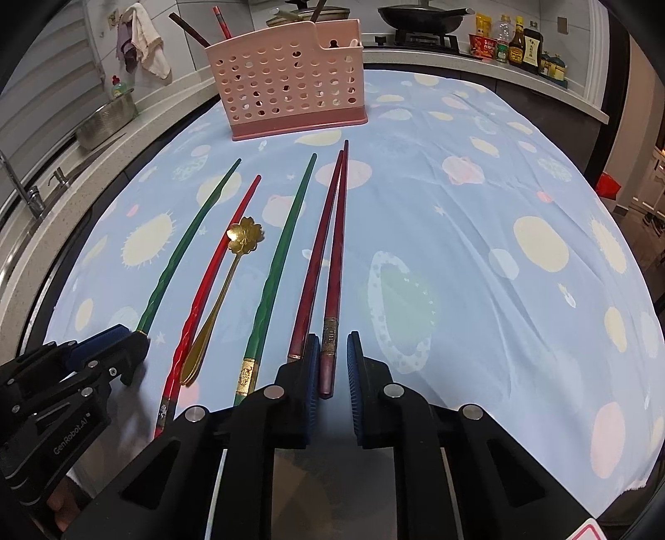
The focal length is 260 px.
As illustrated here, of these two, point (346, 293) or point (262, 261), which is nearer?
point (346, 293)

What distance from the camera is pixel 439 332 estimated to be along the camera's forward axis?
0.122 meters

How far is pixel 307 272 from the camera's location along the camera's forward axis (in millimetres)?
152

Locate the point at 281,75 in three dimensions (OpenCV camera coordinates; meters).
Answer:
(-0.061, -0.233, 0.222)

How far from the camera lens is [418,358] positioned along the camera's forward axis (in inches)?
4.57

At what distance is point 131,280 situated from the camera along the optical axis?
0.553 feet

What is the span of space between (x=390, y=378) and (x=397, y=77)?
1.811 feet

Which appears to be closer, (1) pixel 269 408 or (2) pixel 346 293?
(1) pixel 269 408

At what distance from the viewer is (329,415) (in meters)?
0.105

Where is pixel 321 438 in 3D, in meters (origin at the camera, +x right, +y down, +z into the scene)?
(-0.005, 0.071, 0.099)

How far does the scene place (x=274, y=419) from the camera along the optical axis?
0.217ft

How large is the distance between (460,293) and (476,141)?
0.216 metres

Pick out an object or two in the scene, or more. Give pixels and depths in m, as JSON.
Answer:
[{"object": "perforated pink caddy", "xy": [291, 83], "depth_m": 0.231}, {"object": "dark red chopstick", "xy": [334, 270], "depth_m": 0.151}]

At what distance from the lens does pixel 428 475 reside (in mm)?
43

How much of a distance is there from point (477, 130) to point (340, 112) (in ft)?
0.582

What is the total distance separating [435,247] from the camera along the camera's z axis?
0.501 ft

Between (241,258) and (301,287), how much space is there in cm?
5.2
